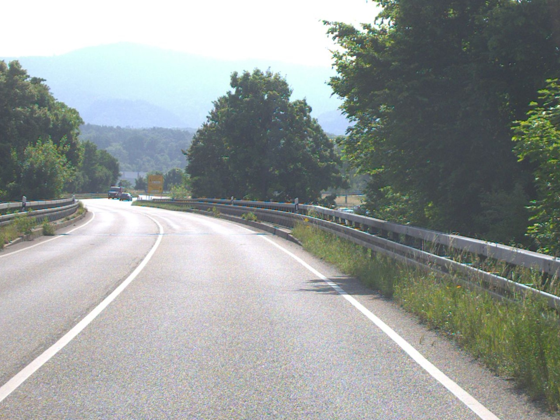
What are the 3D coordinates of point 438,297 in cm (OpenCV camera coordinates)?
(191, 105, 1831)

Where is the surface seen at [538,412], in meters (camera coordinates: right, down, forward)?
(1.86, 1.44, 10.90)

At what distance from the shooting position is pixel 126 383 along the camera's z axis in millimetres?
12117

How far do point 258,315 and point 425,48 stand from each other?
11.5 metres

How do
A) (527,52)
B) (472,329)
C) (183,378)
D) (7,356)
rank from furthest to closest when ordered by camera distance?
(527,52) > (472,329) > (7,356) > (183,378)

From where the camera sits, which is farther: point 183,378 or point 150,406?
point 183,378

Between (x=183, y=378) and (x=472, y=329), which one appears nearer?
(x=183, y=378)

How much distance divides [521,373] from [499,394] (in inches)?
34.7

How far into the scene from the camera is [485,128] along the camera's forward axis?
27985 millimetres

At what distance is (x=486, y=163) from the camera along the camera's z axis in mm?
28173

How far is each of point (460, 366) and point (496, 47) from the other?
1552cm

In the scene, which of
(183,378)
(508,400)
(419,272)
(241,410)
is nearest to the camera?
(241,410)

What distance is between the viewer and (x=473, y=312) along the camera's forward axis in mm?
16427

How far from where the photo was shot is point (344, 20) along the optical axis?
30086 millimetres

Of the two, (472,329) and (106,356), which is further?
(472,329)

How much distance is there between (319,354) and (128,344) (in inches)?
76.4

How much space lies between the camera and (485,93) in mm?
27925

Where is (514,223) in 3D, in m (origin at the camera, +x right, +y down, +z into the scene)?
(4.11, 0.24, 26.67)

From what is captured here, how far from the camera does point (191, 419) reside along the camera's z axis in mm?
10219

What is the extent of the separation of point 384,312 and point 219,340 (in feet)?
14.2

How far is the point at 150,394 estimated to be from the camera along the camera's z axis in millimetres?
11543

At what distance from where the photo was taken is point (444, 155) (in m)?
29.2

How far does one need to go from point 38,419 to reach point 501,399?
11.8 feet
